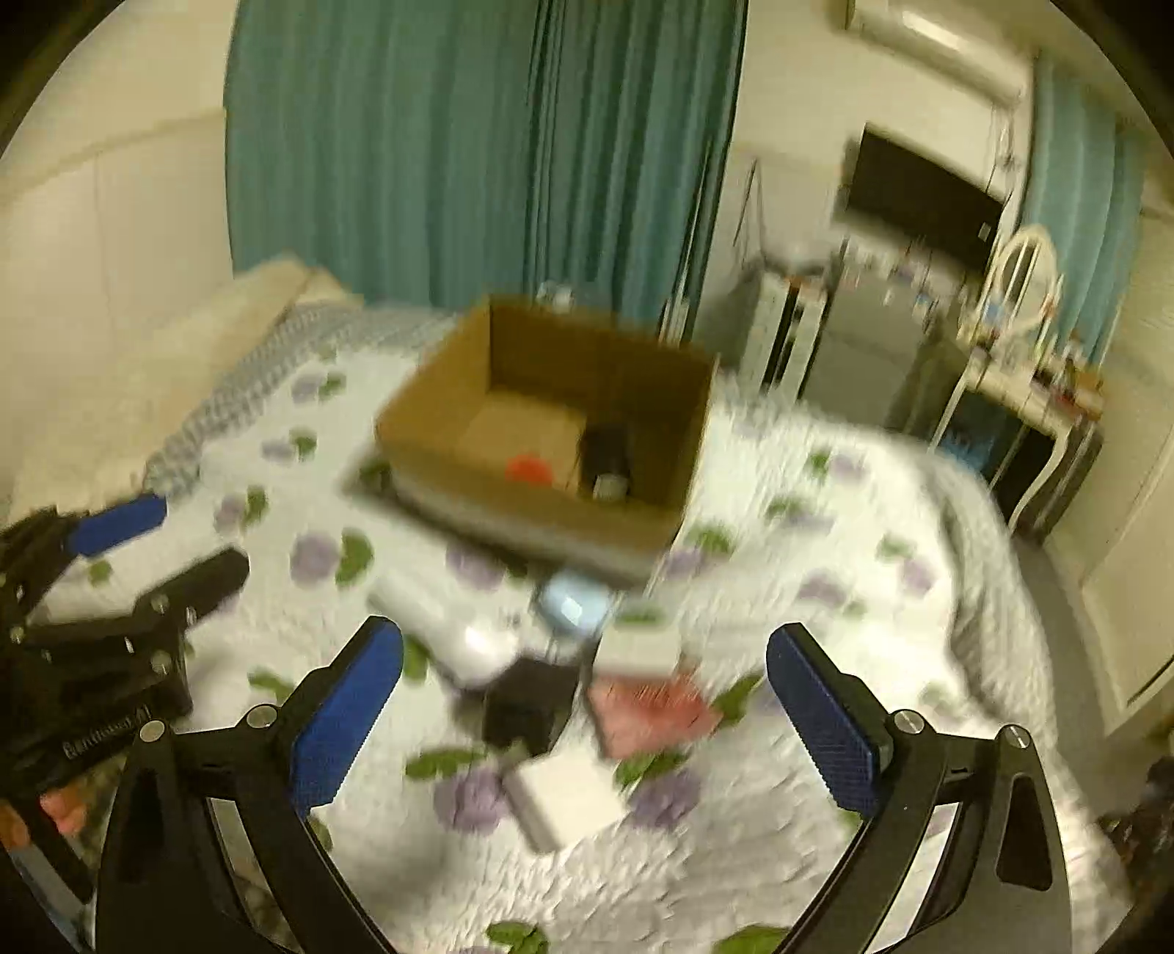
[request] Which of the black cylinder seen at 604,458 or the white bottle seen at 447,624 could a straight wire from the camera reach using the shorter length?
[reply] the white bottle
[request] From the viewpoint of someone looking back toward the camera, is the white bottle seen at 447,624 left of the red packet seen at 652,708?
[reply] no
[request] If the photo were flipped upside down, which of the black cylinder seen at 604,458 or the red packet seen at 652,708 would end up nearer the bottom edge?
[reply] the black cylinder
